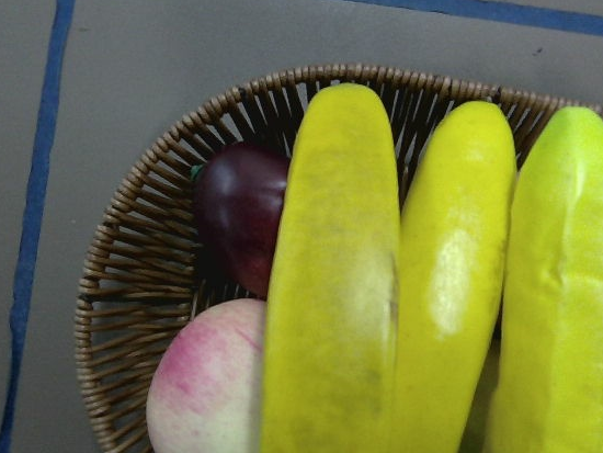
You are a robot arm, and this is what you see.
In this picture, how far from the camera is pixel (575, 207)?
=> 15.1cm
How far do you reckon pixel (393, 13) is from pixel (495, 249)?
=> 14.9cm
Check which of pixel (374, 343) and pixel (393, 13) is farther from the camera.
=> pixel (393, 13)
